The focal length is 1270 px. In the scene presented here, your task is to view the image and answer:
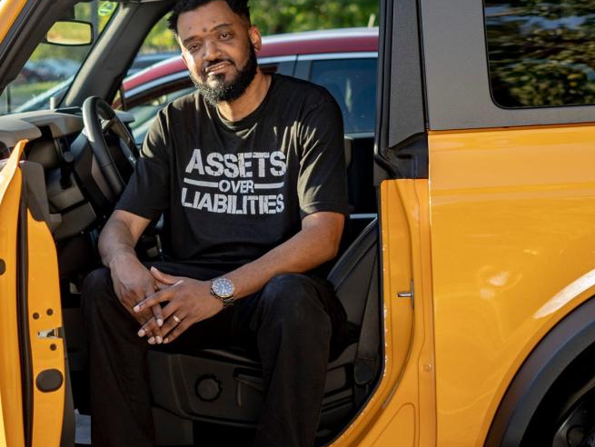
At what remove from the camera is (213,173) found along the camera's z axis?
11.7ft

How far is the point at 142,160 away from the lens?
361cm

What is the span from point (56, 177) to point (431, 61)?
1238mm

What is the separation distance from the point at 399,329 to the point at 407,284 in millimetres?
111

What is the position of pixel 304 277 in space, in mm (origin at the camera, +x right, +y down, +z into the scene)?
(18, 139, 3266)

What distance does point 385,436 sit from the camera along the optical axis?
3.14 m

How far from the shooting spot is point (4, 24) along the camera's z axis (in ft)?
10.6

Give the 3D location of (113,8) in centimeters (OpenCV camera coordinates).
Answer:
(-57, -66, 391)

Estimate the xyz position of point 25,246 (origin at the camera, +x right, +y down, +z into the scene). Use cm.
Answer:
(-62, 5, 288)

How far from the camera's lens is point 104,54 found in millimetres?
4452

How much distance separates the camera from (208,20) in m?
3.56

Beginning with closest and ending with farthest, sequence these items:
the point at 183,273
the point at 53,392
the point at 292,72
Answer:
1. the point at 53,392
2. the point at 183,273
3. the point at 292,72

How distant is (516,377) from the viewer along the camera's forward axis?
306 centimetres

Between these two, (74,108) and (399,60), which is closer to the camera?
(399,60)

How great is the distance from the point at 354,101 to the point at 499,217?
3.53m

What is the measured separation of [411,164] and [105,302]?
2.87ft

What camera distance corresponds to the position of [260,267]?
3372mm

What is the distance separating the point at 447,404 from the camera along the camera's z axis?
3078 mm

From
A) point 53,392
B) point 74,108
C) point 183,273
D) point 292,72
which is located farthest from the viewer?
point 292,72

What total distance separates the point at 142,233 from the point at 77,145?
1.43ft

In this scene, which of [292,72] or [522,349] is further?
[292,72]

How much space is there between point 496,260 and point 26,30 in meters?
1.31
